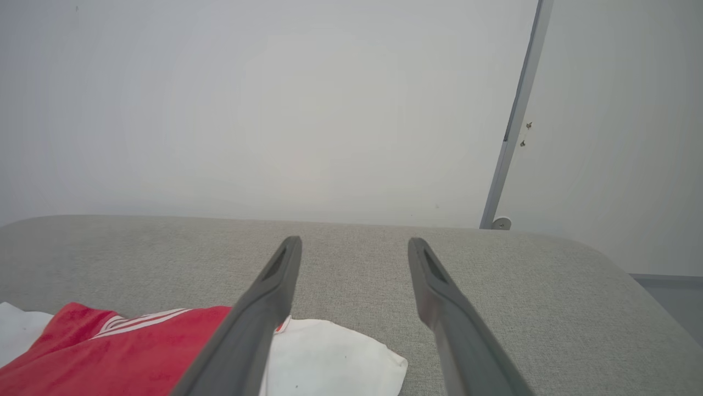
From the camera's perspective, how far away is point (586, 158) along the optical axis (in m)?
0.57

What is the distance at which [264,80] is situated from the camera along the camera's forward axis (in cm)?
47.9

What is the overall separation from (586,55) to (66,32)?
0.93 m

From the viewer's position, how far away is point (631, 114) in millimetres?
520

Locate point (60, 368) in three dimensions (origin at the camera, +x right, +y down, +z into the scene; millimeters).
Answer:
(-218, 129, 193)

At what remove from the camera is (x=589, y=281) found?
1.067ft

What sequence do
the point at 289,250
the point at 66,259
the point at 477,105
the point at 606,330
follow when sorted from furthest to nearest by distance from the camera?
the point at 477,105 > the point at 66,259 > the point at 606,330 > the point at 289,250

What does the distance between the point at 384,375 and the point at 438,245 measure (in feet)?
0.68

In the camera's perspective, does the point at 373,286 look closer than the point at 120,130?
Yes

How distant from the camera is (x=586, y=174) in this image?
58.3 cm

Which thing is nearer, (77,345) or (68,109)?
(77,345)

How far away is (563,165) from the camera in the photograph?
0.58 meters

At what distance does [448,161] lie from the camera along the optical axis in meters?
0.53

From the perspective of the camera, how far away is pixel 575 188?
0.60 m

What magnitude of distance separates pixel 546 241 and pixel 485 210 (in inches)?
7.04

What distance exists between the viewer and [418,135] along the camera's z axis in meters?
0.51

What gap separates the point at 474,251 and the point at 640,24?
513 mm

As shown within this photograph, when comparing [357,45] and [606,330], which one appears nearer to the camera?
[606,330]

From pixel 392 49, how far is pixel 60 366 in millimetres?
534

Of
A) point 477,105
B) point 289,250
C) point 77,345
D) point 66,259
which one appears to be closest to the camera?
point 289,250

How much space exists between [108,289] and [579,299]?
53.3cm

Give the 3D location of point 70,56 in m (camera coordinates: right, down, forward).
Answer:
(-0.508, -0.256, 0.471)

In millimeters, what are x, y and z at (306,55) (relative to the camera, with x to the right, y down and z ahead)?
(-74, -238, 457)
